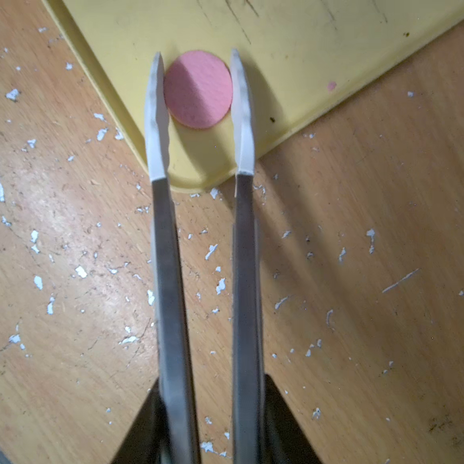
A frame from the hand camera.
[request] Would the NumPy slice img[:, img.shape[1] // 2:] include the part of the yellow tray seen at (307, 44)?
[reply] Yes
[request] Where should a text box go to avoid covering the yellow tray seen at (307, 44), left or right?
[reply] Left
